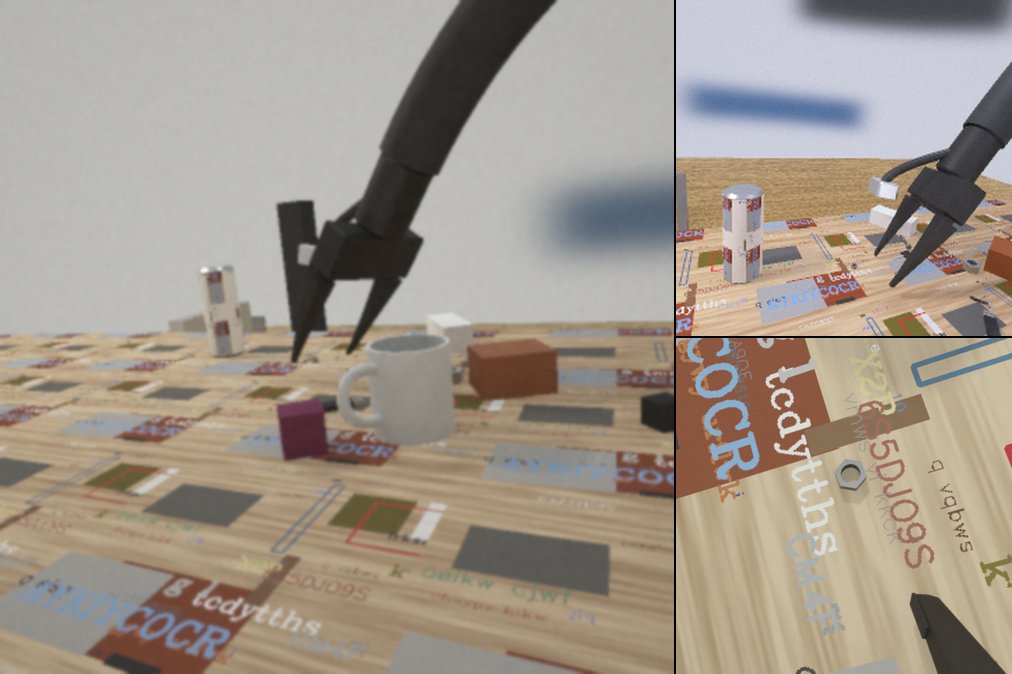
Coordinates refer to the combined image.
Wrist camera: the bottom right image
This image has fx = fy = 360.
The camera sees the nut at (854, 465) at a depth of 5.0 inches.
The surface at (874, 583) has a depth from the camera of 4.9 inches.
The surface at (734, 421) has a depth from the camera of 5.2 inches.
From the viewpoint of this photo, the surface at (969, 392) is 5.2 inches away.
